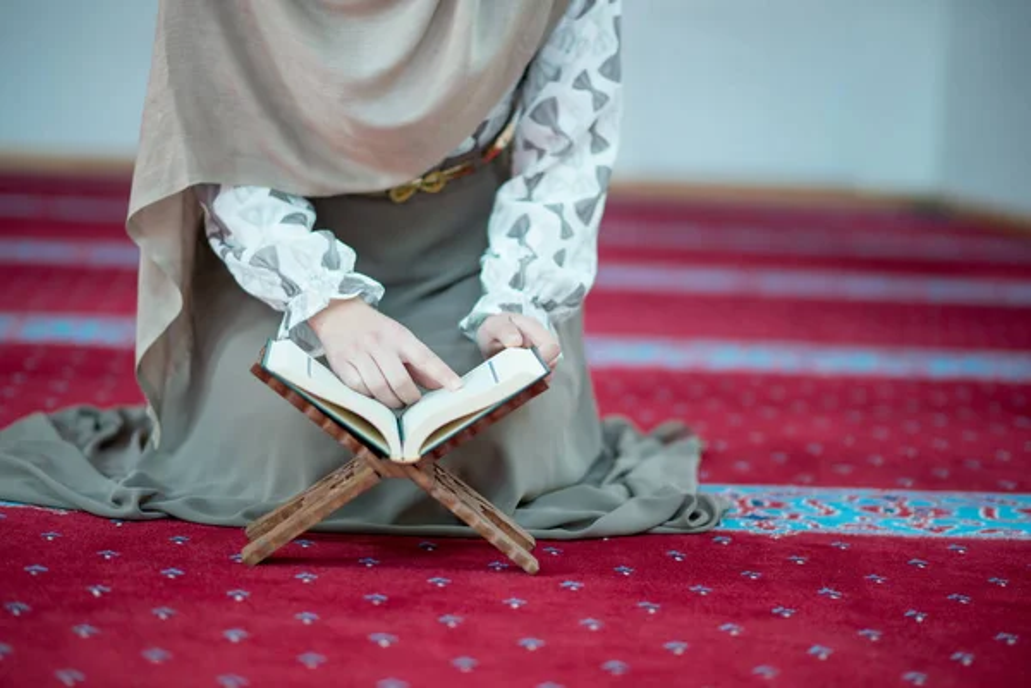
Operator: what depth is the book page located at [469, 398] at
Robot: approx. 1.71 metres
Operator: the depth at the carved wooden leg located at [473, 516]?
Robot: approx. 1.76 metres
